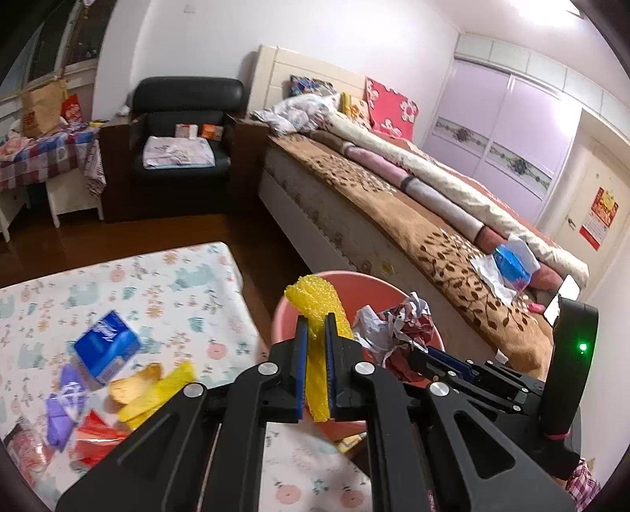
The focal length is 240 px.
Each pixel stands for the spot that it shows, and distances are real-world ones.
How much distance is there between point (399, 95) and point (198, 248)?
253.7cm

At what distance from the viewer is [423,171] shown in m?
0.825

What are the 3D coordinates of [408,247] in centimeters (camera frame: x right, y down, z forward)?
(23.0, -3.1, 57.3)

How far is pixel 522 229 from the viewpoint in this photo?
1.845ft

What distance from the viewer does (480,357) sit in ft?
1.357

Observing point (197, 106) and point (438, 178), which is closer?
point (438, 178)

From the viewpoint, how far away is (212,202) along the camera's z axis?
3.980 feet

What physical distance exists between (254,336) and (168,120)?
59.87 inches

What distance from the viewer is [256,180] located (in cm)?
127.3

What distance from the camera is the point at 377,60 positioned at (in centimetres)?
164.5

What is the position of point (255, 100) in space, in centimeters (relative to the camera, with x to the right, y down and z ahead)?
(-42.8, -113.7, 142.5)

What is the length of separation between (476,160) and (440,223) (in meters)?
2.266

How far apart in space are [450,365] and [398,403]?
0.497 ft

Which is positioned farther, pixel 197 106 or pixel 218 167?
pixel 197 106

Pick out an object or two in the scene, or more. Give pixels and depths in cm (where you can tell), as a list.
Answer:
- purple wrapper [65, 406]
- pink bin [354, 284]: 34.9 cm
- yellow foam net [315, 311]
- blue tissue pack [106, 347]
- black armchair [183, 126]: 112.8 cm
- bed [394, 205]: 70.6 cm

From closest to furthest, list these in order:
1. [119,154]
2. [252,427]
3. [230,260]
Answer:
1. [252,427]
2. [230,260]
3. [119,154]

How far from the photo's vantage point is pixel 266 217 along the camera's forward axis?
138.8 centimetres

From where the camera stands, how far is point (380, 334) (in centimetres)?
21.0
